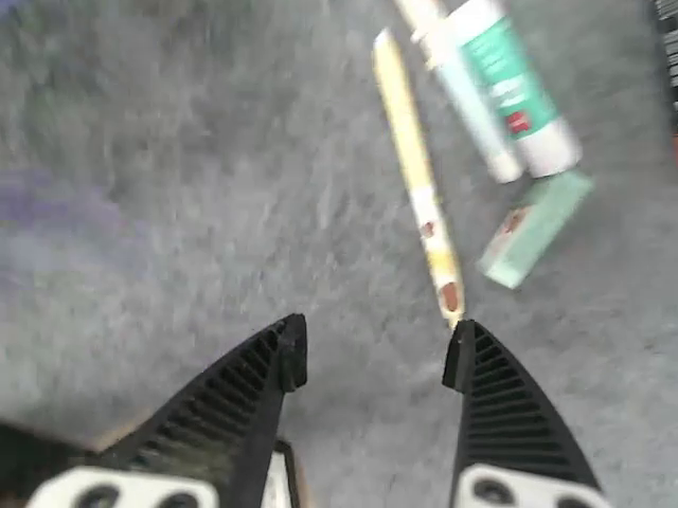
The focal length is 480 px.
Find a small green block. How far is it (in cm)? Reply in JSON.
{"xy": [530, 227], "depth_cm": 22.4}
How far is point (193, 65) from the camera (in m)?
0.210
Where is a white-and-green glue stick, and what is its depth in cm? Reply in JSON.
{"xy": [503, 89], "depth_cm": 20.7}
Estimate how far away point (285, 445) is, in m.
0.269
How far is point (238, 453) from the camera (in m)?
0.084
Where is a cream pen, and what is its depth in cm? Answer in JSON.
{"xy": [413, 180], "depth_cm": 22.6}
